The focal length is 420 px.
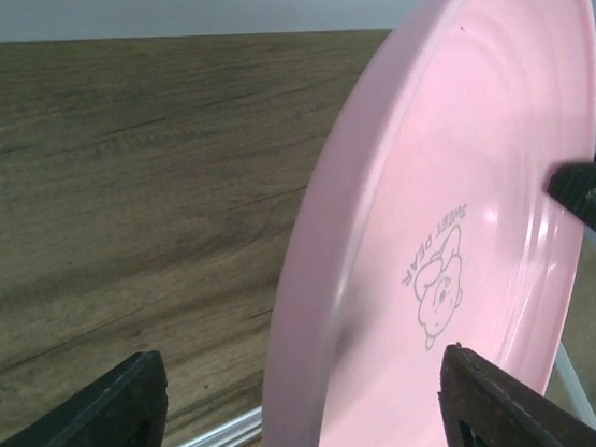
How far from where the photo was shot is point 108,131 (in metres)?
0.324

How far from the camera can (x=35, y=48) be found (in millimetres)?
319

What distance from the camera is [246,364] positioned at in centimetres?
31.5

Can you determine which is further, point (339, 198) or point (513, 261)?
point (513, 261)

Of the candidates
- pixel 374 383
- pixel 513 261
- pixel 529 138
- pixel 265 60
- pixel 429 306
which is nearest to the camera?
pixel 374 383

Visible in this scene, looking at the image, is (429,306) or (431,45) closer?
(431,45)

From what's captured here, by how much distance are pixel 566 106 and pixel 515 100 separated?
0.030 meters

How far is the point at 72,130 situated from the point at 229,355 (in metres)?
0.203

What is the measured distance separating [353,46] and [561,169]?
36.3cm

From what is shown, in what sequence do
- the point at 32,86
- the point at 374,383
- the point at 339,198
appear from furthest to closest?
the point at 32,86 → the point at 374,383 → the point at 339,198

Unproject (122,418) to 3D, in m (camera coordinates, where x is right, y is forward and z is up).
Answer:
(-0.031, 0.074, -0.034)

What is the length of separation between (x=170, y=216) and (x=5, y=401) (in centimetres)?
15.4

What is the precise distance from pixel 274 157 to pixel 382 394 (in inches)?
11.19

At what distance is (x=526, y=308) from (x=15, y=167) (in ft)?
1.072

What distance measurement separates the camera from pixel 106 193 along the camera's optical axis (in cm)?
30.8

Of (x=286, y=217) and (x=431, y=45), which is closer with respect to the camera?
(x=431, y=45)

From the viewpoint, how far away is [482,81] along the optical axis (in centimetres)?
14.3

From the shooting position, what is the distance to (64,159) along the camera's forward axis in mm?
302

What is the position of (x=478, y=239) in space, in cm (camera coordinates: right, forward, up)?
(7.5, 17.3, -0.6)

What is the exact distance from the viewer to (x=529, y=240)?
0.199 meters

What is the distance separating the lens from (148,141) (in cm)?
33.7

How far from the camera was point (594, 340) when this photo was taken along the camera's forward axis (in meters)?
0.527

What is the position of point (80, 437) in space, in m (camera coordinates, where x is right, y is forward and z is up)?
(-0.032, 0.061, -0.031)
